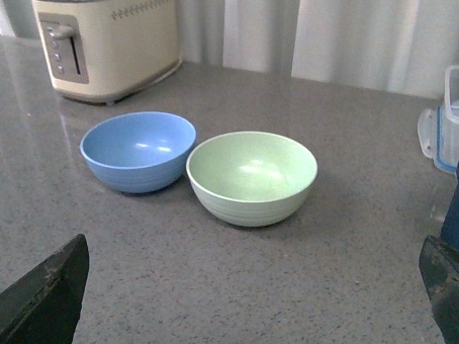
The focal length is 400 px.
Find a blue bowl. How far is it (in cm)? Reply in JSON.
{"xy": [136, 151], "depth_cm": 53.3}
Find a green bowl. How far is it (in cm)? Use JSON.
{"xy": [251, 178], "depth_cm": 48.2}
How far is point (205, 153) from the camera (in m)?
0.461
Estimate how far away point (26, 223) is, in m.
0.436
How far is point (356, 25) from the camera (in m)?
0.726
